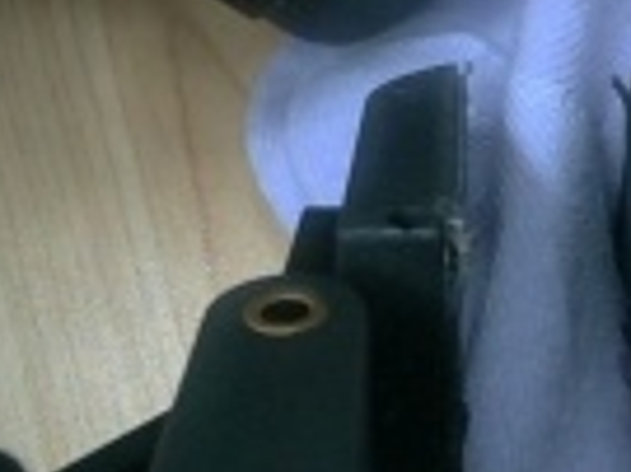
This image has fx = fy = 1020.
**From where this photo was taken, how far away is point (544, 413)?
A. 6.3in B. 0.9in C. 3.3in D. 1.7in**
C.

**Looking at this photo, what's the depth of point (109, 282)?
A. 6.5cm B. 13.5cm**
B.

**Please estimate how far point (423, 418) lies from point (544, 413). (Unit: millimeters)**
15mm

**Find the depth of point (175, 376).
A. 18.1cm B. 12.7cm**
B.

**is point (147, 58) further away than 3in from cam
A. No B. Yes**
B.

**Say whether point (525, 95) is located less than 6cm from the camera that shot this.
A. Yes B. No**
B.

